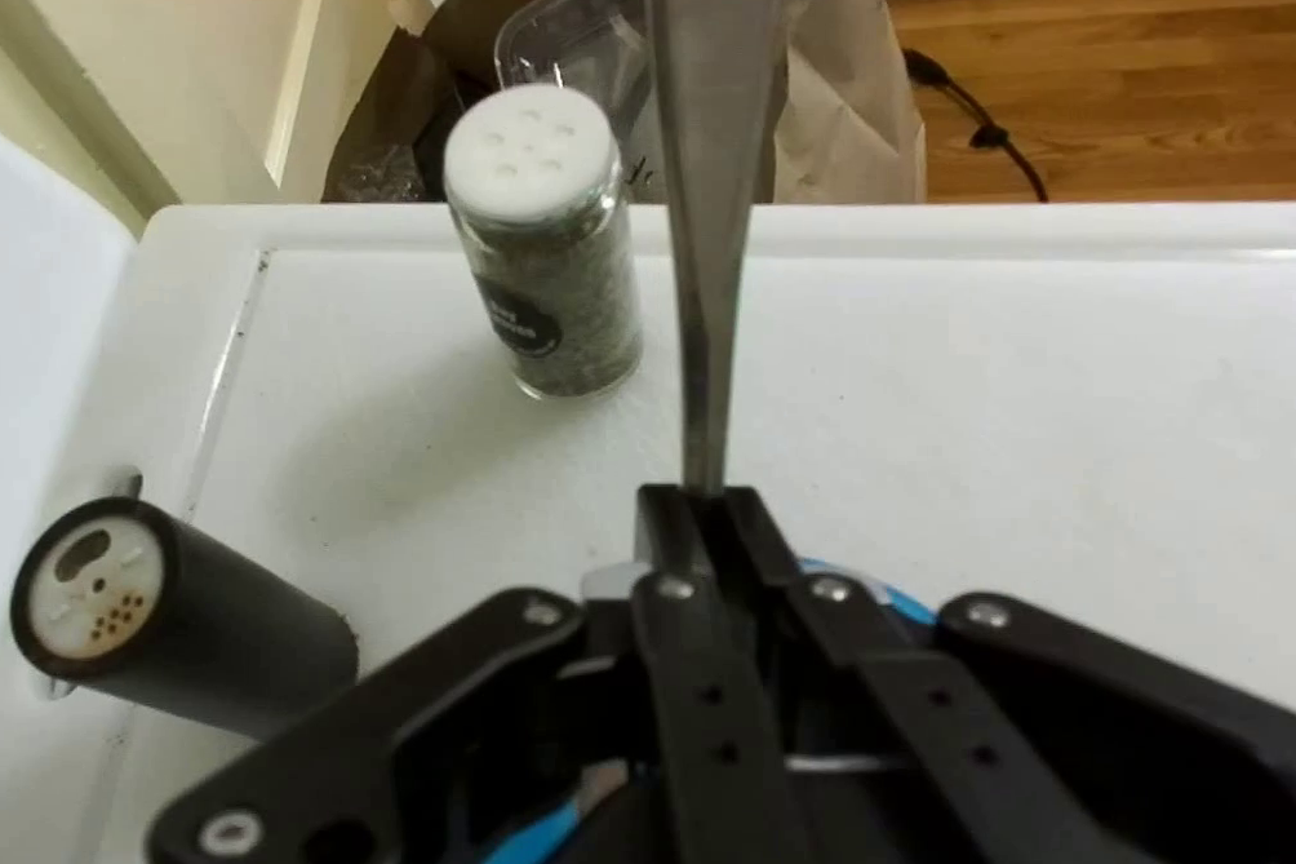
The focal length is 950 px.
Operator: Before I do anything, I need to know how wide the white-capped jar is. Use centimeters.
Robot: 4.2 cm.
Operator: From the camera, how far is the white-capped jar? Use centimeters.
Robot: 24.4 cm.
